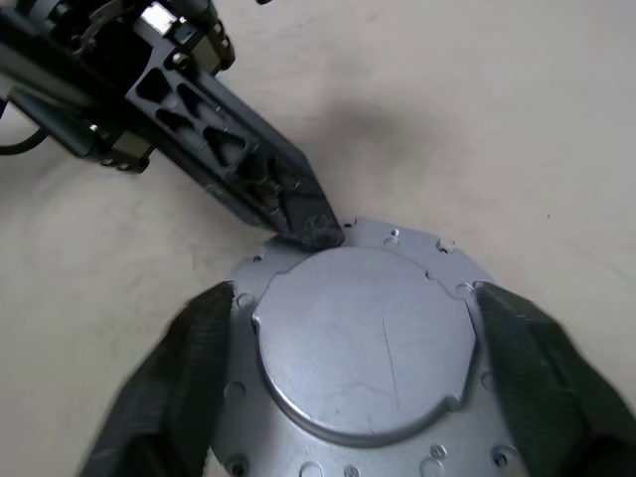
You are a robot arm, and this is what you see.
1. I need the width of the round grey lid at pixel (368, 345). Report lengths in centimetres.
5.0
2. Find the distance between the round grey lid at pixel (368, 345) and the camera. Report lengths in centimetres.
8.8
